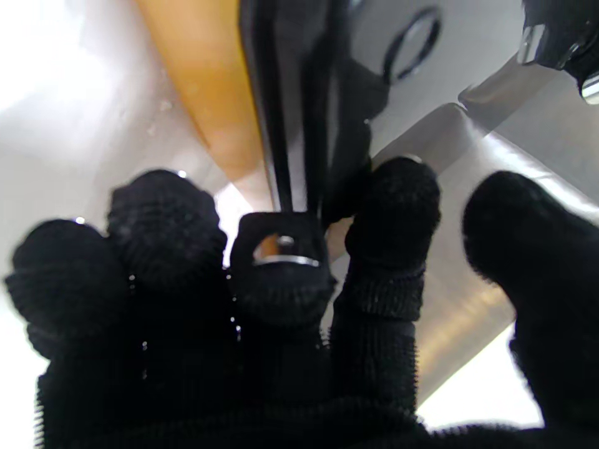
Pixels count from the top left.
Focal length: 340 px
depth of the point at (41, 35) (mm) = 78
sensor-to-point at (135, 28) distance (mm) = 93
the point at (301, 285) → the point at (88, 136) length (mm) = 88
